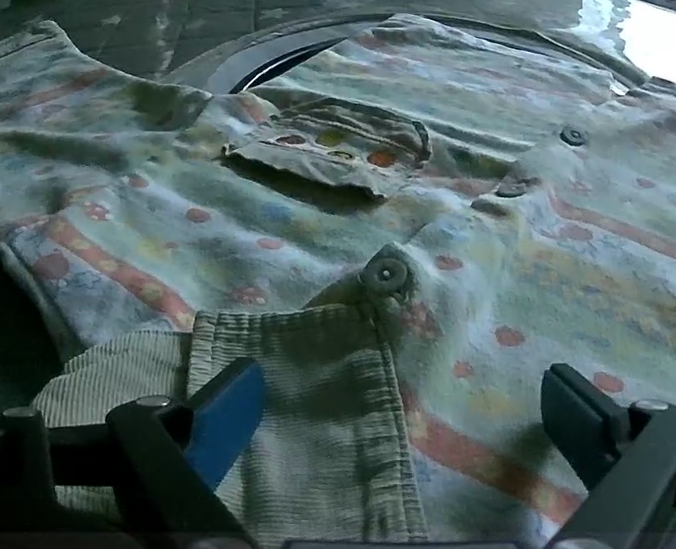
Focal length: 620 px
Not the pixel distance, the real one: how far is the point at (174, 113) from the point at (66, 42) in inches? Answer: 6.3 inches.
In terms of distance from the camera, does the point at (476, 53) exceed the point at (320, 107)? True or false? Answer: True.
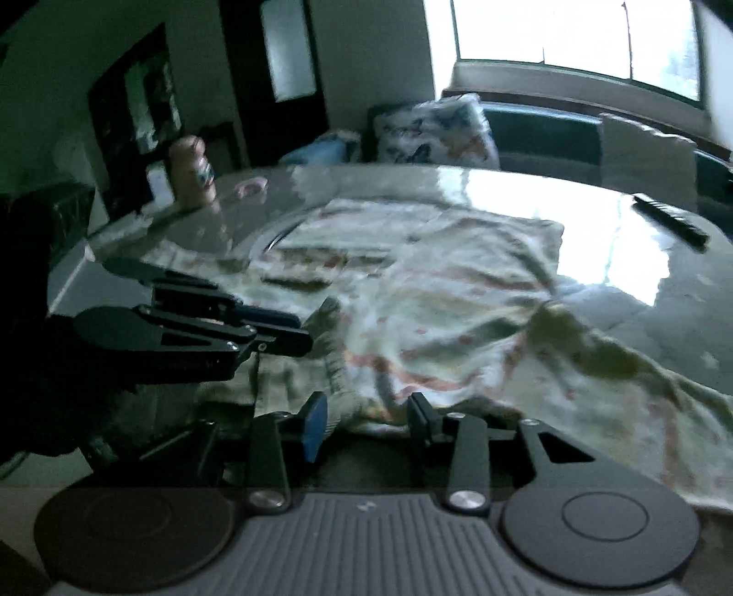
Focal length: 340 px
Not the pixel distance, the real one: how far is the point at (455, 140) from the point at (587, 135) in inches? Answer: 29.3 inches.
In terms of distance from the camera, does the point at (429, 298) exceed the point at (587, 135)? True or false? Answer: False.
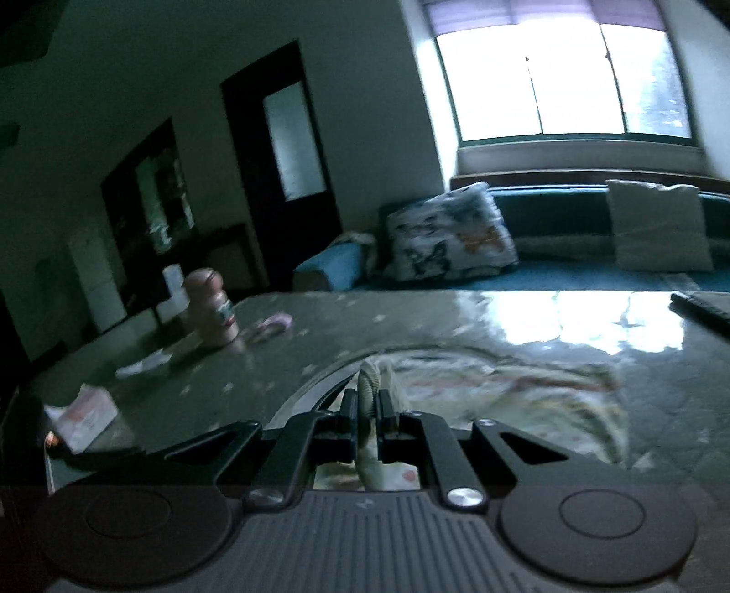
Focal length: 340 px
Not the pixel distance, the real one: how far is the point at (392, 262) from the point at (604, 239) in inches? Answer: 46.8 inches.
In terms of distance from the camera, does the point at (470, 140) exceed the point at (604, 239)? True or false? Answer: True.
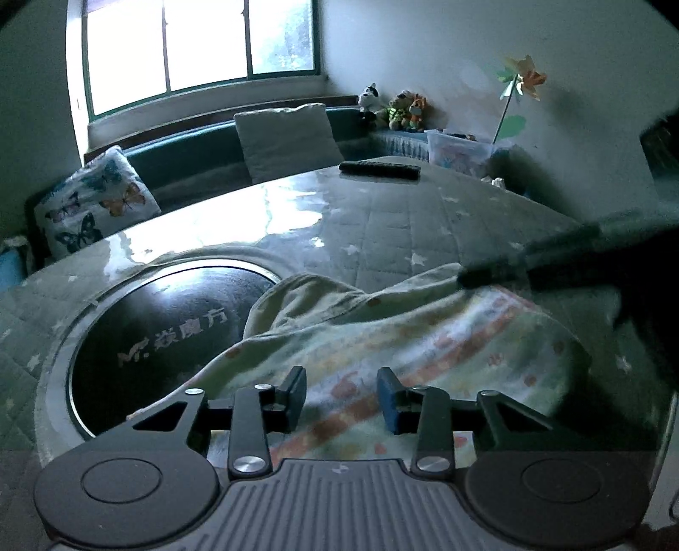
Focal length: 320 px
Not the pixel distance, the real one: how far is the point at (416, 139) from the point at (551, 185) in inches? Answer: 33.0 inches.
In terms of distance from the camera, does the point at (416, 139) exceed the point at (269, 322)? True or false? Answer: True.
